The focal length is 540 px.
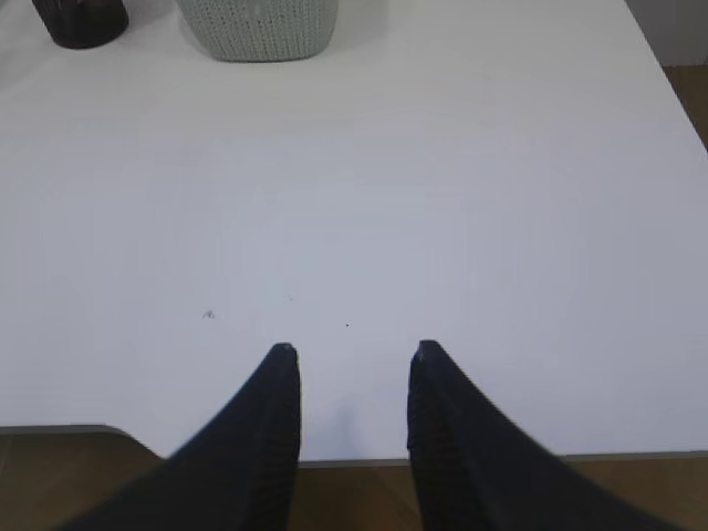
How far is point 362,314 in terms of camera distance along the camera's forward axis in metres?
0.366

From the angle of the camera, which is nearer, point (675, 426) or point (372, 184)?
point (675, 426)

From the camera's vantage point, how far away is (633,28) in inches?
21.03

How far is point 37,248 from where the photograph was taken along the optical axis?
16.09 inches

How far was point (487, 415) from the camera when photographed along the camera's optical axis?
0.086 metres

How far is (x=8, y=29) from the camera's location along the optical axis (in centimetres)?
57.4

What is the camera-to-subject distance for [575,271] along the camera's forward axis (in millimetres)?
379

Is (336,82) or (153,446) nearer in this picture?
(153,446)

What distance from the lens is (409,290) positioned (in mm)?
375

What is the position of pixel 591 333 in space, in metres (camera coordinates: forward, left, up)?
(0.352, -0.152, -0.057)

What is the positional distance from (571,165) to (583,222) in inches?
2.28

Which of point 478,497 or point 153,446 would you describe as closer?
point 478,497

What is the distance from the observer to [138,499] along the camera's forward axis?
0.066 metres

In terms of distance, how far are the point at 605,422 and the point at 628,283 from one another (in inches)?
3.97

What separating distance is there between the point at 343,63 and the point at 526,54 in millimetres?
173

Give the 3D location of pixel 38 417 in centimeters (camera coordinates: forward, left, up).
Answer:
(33.6, 19.5, -10.6)

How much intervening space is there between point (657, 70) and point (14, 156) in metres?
0.571
